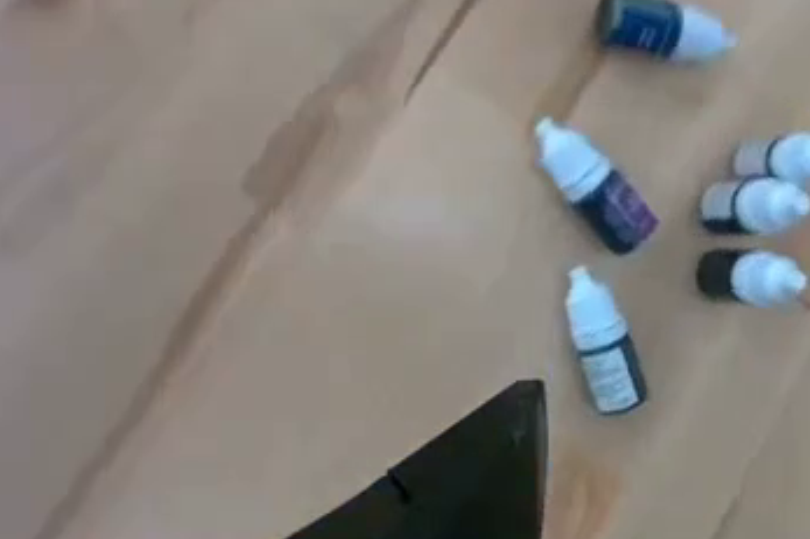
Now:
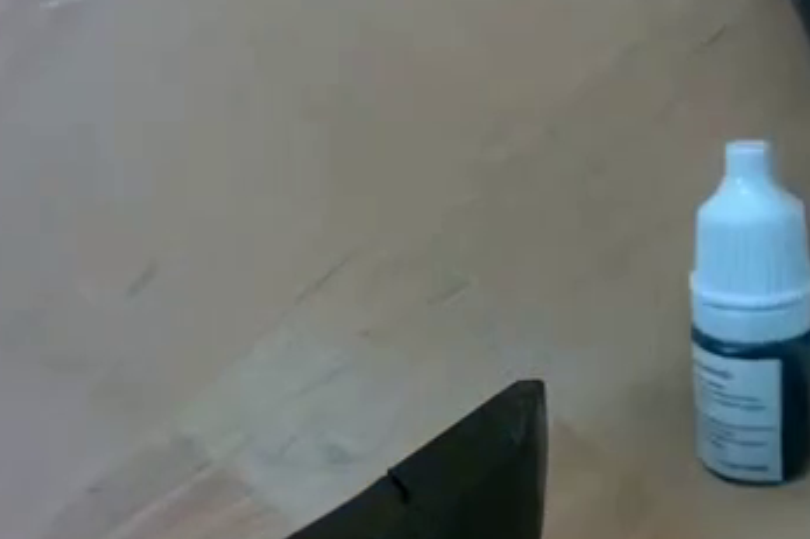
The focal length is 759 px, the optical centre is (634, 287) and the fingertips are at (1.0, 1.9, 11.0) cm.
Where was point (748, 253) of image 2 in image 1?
[593, 309]
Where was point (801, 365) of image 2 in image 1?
[628, 347]
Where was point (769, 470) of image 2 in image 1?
[631, 399]
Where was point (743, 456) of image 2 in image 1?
[618, 396]
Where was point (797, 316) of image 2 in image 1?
[621, 327]
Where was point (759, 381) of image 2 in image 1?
[615, 359]
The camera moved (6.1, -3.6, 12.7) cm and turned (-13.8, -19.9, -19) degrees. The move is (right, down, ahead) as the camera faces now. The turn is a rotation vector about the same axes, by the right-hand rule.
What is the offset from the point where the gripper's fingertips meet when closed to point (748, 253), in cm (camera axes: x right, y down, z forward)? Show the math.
Match in image 1: (593, 309)
Lens distortion: small
Without the rotation = (593, 309) rotated by (13.8, 19.9, 19) degrees = (888, 153)
Parallax in x = 888 - 748 = 140 px
Pixels from centre = 888 - 634 = 254 px
Depth = (focal length · move right - pixels from centre · move ahead) / parallax = (759 · 6.1 - 254 · 12.7) / 140 = (4629.9 - 3225.8) / 140 = 1404.1 / 140 = 10.0 cm
Right of the camera = (x - centre x) · depth / focal length = (748 - 634) · 10.0 / 759 = 1.5 cm
Down from the camera = (y - centre y) · depth / focal length = (253 - 287) · 10.0 / 759 = -0.4 cm
From the fingertips = (right, down, depth) - fingertips = (1.5, -0.4, 10.0) - (1.0, 1.9, 11.0) = (0.5, -2.3, -1.0) cm
If I closed now, would that point be between the fingertips? no
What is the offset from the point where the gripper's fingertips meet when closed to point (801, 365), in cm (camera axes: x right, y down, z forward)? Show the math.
Match in image 1: (628, 347)
Lens distortion: small
Without the rotation = (628, 347) rotated by (13.8, 19.9, 19) degrees = (910, 203)
Parallax in y = 203 - 365 = -162 px
Pixels from centre = 203 - 287 = -84 px
Depth = (focal length · move down - pixels from centre · move ahead) / parallax = (759 · (-3.6) - (-84) · 12.7) / (-162) = (-2732.4 - (-1066.8)) / (-162) = -1665.6 / (-162) = 10.3 cm
Right of the camera = (x - centre x) · depth / focal length = (801 - 634) · 10.3 / 759 = 2.3 cm
Down from the camera = (y - centre y) · depth / focal length = (365 - 287) · 10.3 / 759 = 1.1 cm
From the fingertips = (right, down, depth) - fingertips = (2.3, 1.1, 10.3) - (1.0, 1.9, 11.0) = (1.3, -0.8, -0.7) cm
If I closed now, would that point be between the fingertips? maybe
